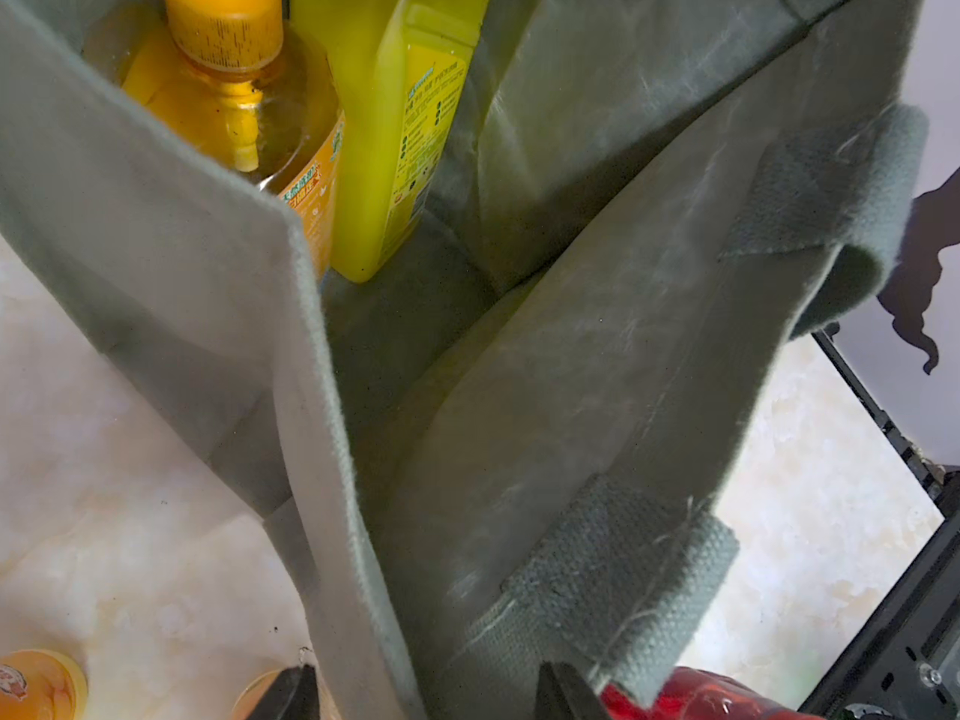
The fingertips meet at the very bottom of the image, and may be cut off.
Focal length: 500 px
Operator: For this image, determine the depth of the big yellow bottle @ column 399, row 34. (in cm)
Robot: 21.0
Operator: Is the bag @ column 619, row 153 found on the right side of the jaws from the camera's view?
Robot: Yes.
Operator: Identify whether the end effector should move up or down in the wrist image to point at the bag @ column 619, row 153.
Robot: up
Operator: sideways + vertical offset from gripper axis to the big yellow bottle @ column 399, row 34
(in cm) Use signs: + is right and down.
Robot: -1.0, -12.6
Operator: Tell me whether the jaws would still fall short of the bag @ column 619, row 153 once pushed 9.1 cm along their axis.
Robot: Yes.
